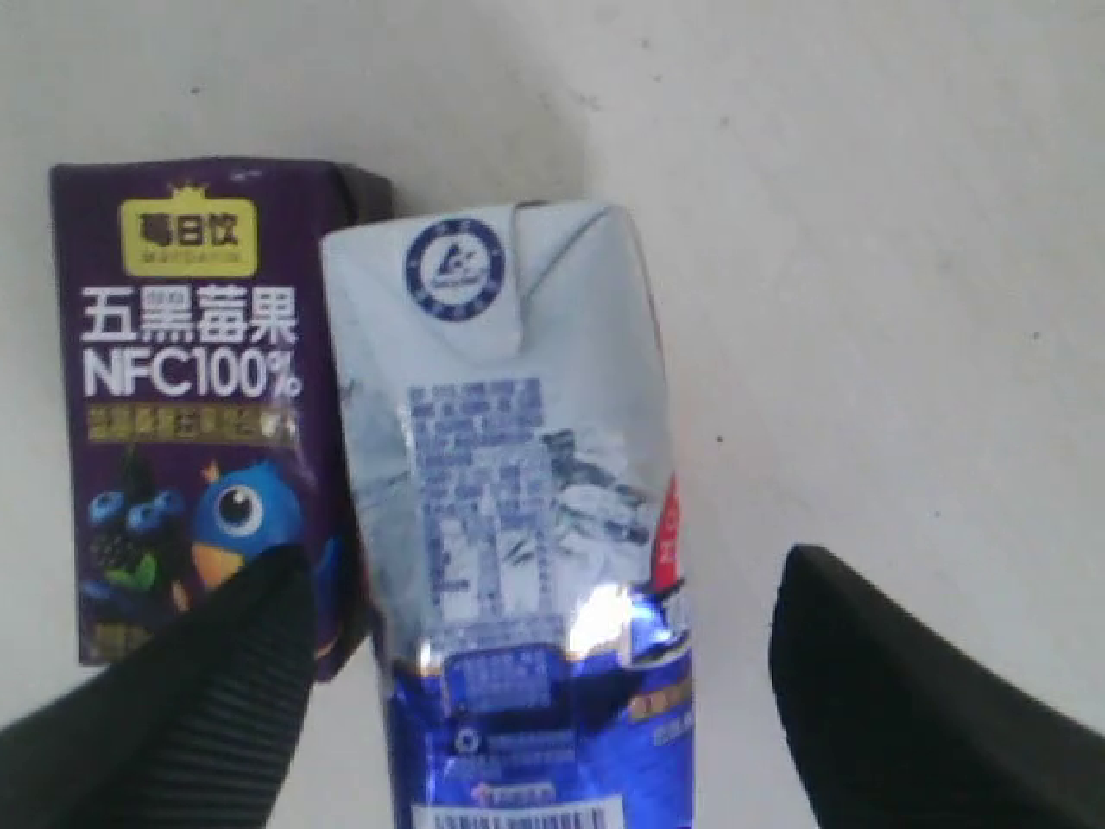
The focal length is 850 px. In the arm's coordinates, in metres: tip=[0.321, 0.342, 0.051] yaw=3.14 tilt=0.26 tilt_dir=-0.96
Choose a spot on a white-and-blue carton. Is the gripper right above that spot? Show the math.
White-and-blue carton: at (510, 520)
Where the gripper would land: (547, 595)
Gap right in the image ≈ -0.006 m
Gap up in the image ≈ 0.011 m
Image right, in the arm's axes = (cos(yaw), sin(yaw)) = (cos(3.14), sin(3.14)) = (-1.000, 0.002)
Image up, in the arm's axes = (-sin(yaw), cos(yaw)) = (-0.002, -1.000)
Move = gap right × image right + gap up × image up = -0.006 × (-1.000, 0.002) + 0.011 × (-0.002, -1.000) = (0.006, -0.011) m
Target = tip + move = (0.321, 0.342) + (0.006, -0.011) = (0.327, 0.331) m
Length of the move = √(0.006² + (-0.011)²) = 0.013 m
Lined up (within 0.02 m)? 0.013 < 0.02, so yes
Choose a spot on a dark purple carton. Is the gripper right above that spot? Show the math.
Dark purple carton: at (182, 398)
Where the gripper would land: (547, 595)
Gap right in the image ≈ -0.064 m
Gap up in the image ≈ 0.024 m
Image right, in the arm's axes = (cos(yaw), sin(yaw)) = (cos(3.14), sin(3.14)) = (-1.000, 0.002)
Image up, in the arm's axes = (-sin(yaw), cos(yaw)) = (-0.002, -1.000)
Move = gap right × image right + gap up × image up = -0.064 × (-1.000, 0.002) + 0.024 × (-0.002, -1.000) = (0.064, -0.024) m
Target = tip + move = (0.321, 0.342) + (0.064, -0.024) = (0.385, 0.318) m
Length of the move = √(0.064² + (-0.024)²) = 0.068 m
Lined up (within 0.02 m)? 0.068 ≥ 0.02, so no
